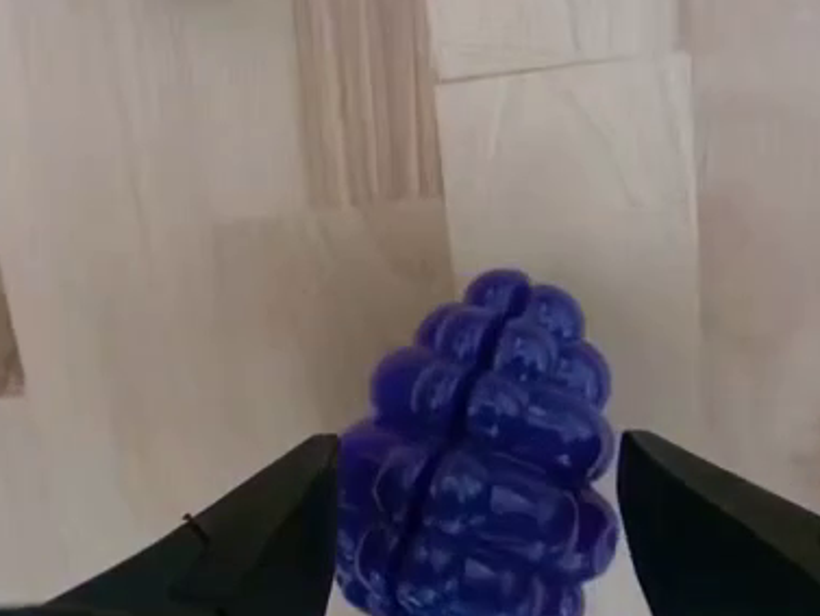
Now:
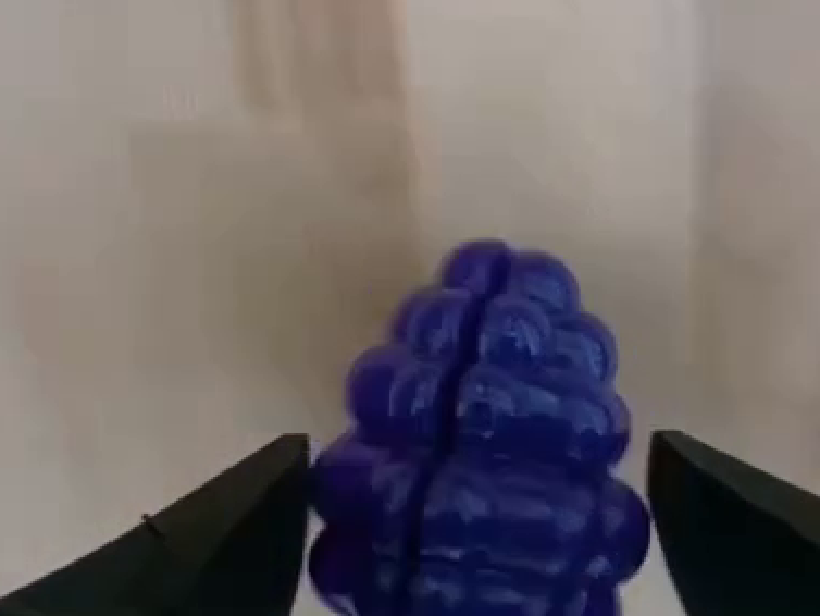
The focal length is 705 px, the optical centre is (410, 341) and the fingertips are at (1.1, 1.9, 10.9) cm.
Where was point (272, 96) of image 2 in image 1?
[335, 189]
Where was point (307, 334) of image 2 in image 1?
[355, 380]
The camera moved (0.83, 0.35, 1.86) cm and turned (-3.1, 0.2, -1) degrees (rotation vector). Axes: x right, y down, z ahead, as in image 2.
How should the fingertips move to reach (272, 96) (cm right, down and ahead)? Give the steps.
Same point in image 1: (335, 189)
Lens distortion: small
With the camera's turn undone = (335, 189) rotated by (3.1, -0.2, 1) degrees = (335, 147)
Parallax in x = 335 - 272 = 63 px
Pixels from centre = 335 - 410 = -75 px
Depth = (focal length · move right - pixels from centre · move ahead) / parallax = (705 · 0.83 - (-75) · 1.86) / 63 = (585.15 - (-139.5)) / 63 = 724.65 / 63 = 11.5 cm
Right of the camera = (x - centre x) · depth / focal length = (272 - 410) · 11.5 / 705 = -2.3 cm
Down from the camera = (y - centre y) · depth / focal length = (96 - 341) · 11.5 / 705 = -4.0 cm
Offset = (right, down, depth) - fingertips = (-2.3, -4.0, 11.5) - (1.1, 1.9, 10.9) = (-3.4, -5.9, 0.6) cm
Would the fingertips close on that exact spot? no
